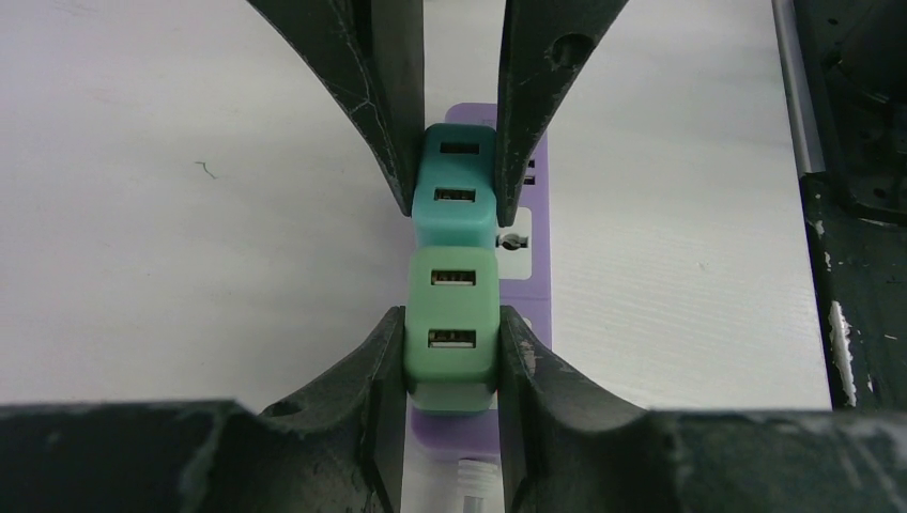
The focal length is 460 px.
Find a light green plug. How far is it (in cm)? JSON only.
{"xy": [452, 305], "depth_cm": 12.4}
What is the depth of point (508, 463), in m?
0.099
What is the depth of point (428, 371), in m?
0.116
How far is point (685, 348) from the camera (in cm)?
19.9
